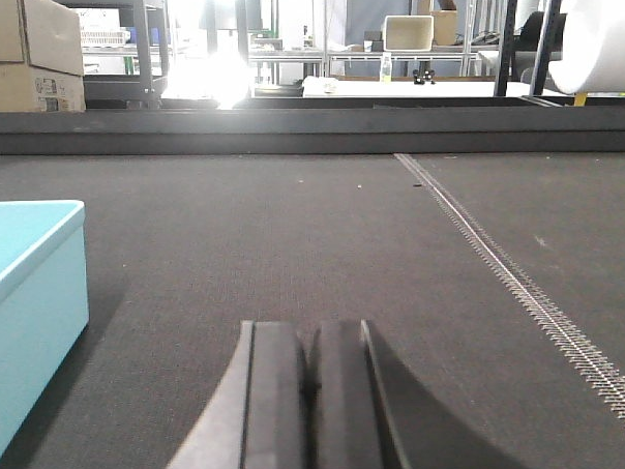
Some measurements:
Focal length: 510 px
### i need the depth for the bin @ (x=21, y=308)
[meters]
About 0.304 m.

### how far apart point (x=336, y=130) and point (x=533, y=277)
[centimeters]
Around 52.2 cm.

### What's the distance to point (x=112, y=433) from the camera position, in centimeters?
Roughly 31.0 cm.

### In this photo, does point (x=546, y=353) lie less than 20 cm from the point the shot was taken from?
nope

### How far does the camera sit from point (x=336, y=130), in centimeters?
Estimated at 93.8 cm.

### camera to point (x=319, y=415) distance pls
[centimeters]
About 8.3 cm.

